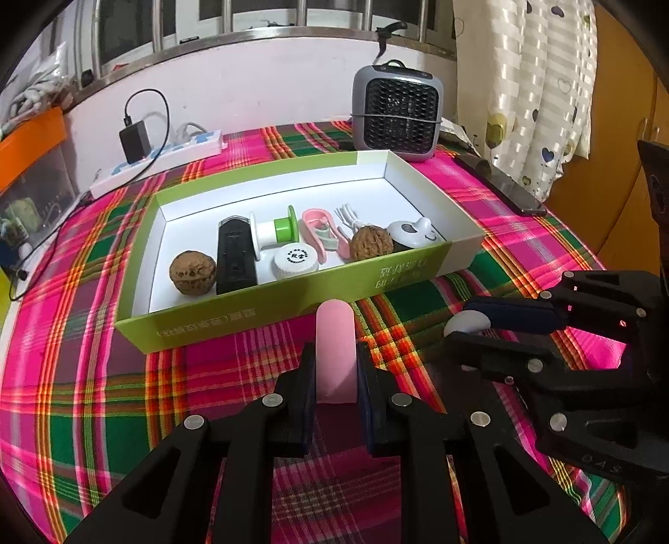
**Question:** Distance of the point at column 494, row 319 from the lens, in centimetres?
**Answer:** 11.8 centimetres

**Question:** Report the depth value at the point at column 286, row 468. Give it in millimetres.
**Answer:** 95 millimetres

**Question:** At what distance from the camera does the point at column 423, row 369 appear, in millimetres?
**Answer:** 130 millimetres

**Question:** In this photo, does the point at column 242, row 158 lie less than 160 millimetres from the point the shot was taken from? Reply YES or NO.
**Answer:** NO

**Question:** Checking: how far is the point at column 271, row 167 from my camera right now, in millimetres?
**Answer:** 216 millimetres

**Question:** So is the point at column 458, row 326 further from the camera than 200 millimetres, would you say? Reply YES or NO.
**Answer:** NO

